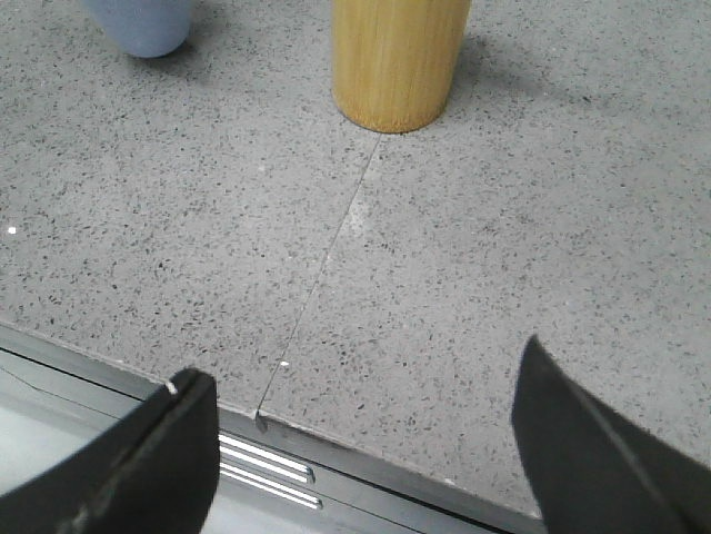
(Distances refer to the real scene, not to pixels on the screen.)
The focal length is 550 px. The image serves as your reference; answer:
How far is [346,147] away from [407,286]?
10.7 cm

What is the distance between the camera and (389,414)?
0.269 m

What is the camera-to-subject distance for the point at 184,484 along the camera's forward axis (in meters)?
0.097

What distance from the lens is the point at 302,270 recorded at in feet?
1.014

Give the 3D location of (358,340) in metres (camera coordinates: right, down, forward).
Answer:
(0.003, 0.046, 0.288)

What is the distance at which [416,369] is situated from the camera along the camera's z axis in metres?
0.280

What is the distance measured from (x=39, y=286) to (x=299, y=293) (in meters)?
0.141

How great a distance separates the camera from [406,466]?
0.842ft

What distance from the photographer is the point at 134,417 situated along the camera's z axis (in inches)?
3.59

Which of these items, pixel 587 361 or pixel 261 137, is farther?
pixel 261 137

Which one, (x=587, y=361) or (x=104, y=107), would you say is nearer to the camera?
(x=587, y=361)

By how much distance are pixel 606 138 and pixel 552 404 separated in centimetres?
31.8

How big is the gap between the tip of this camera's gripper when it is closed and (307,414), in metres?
0.161

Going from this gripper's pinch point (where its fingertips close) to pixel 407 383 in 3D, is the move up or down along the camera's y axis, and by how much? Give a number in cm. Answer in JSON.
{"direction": "down", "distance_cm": 3.3}

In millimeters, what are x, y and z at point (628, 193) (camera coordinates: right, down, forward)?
(171, -38, 341)

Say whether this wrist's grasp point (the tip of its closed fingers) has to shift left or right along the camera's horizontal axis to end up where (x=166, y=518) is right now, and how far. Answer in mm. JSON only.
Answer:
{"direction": "left", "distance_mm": 33}

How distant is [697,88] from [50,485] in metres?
0.451

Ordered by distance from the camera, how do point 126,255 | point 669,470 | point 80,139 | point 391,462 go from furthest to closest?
point 80,139 → point 126,255 → point 391,462 → point 669,470

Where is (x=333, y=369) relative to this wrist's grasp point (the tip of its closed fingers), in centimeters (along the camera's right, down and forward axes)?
(-1.2, 2.7, 16.3)

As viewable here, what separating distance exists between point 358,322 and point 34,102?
0.878 ft

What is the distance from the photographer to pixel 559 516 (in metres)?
0.094

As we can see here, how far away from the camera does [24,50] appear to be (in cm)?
39.6

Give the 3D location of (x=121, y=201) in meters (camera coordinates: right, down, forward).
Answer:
(-0.138, -0.031, 0.331)

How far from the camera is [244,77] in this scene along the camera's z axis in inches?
15.25

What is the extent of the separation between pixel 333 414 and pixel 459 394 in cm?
6.3

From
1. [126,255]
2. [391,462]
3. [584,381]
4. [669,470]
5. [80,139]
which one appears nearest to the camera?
[669,470]

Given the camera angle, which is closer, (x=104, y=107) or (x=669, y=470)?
(x=669, y=470)
